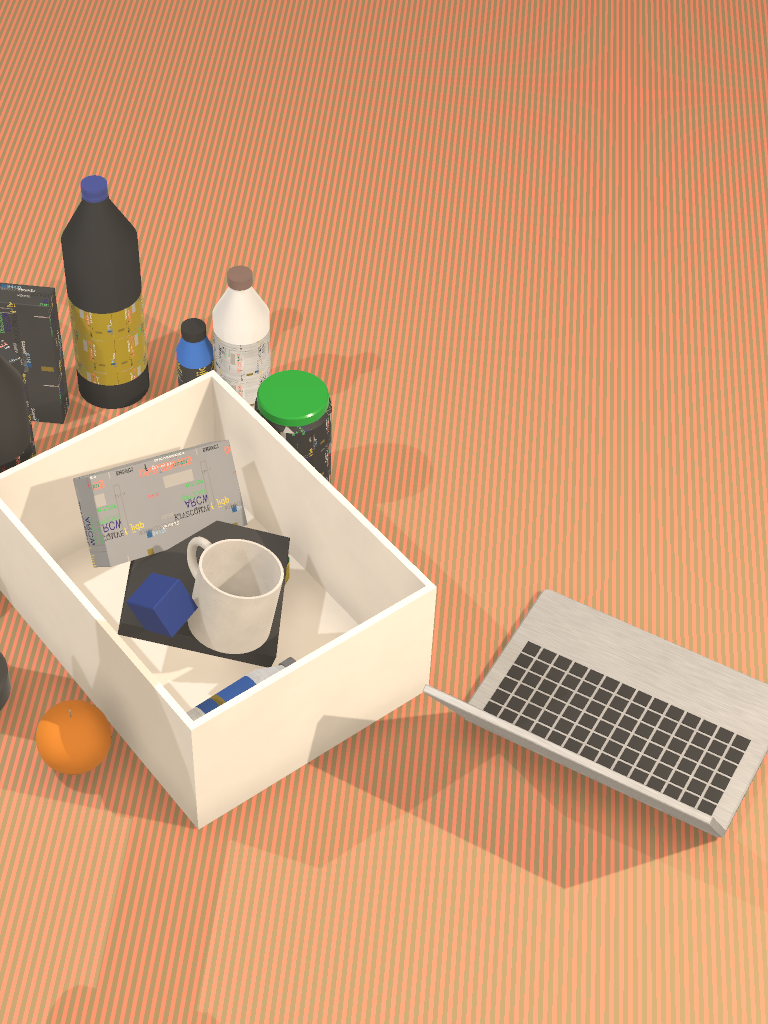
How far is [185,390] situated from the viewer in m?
2.09

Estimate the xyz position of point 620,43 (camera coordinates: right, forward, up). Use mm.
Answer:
(365, 2886, 723)

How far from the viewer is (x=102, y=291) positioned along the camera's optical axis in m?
2.17

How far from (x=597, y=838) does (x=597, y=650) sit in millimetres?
236

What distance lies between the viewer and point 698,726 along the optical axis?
1.99 m

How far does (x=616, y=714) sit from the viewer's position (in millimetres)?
1995

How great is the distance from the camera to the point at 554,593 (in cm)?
210.9

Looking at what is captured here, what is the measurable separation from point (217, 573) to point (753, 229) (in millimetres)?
1022

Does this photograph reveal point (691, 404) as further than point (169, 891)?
Yes

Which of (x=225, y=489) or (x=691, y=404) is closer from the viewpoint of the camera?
(x=225, y=489)

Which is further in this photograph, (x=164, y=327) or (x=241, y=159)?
(x=241, y=159)

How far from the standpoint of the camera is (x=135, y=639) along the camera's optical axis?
205.6 cm

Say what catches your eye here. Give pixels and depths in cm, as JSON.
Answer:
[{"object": "mug", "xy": [236, 576], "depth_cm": 199.2}, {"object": "box", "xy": [158, 502], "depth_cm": 201.9}]

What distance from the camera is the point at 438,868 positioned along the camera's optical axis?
1.87 m

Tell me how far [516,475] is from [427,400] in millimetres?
164

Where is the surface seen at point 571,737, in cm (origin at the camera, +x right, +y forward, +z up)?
(19.8, 197.4, -23.8)

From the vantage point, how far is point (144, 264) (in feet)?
8.18

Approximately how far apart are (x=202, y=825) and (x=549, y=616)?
1.512 feet
